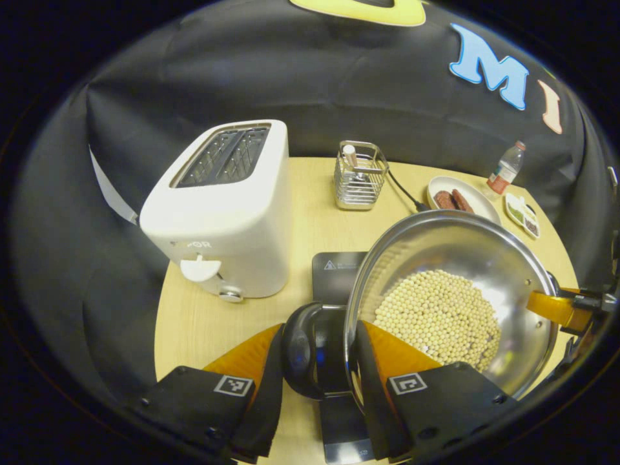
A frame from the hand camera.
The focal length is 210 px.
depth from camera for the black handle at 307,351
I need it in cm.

It's 10.9 cm away.

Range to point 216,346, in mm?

Looks like 216 mm.

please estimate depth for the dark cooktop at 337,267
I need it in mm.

It's roughly 247 mm from the lens.

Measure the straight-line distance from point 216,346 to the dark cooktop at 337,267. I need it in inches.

Best guess: 8.0 in.

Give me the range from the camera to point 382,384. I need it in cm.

It's 6.2 cm away.

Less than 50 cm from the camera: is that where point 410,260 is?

yes

